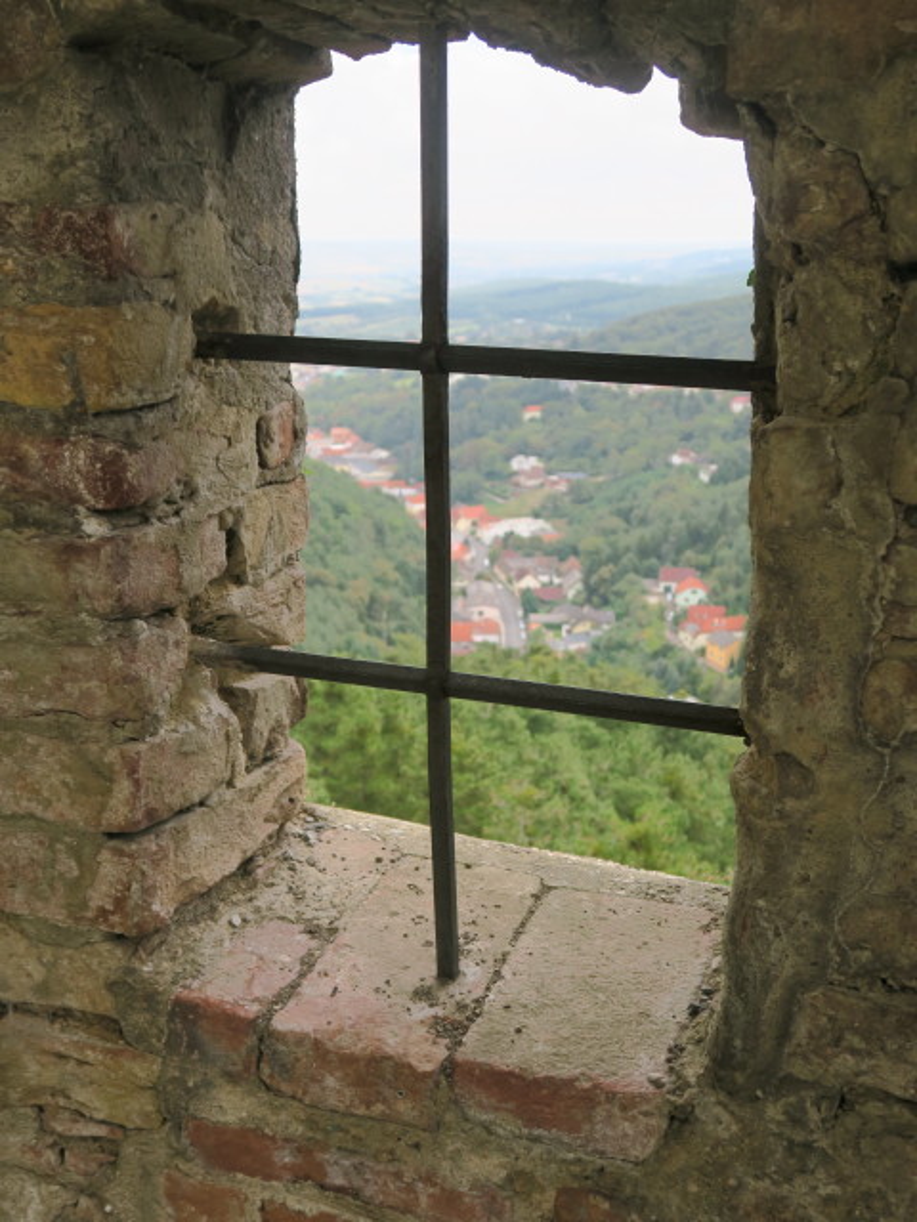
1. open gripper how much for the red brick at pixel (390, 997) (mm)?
119 millimeters
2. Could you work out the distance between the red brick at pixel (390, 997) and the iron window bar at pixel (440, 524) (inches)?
14.8 inches
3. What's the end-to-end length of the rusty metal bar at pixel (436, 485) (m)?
0.687 meters
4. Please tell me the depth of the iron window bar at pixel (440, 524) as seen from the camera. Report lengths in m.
1.411 meters
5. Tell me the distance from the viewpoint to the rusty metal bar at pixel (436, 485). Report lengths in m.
1.404 meters
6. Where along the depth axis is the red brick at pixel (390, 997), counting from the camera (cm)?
149.4 centimeters
